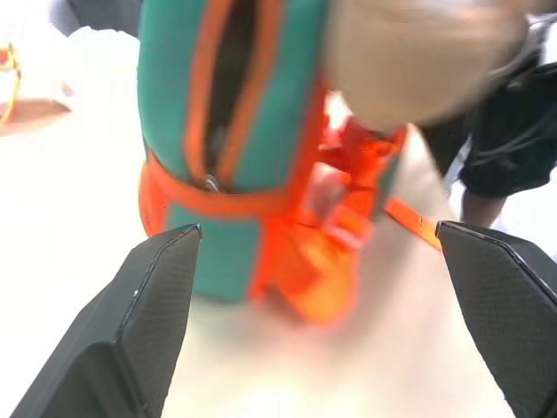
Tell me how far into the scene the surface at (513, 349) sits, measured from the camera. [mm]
Approx. 70 mm.
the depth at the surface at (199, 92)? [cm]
Approx. 13.8 cm.
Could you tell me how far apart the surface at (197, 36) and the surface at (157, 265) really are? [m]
Approx. 0.091 m.
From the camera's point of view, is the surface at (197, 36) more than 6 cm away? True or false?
True.
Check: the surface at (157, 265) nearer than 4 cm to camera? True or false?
False.
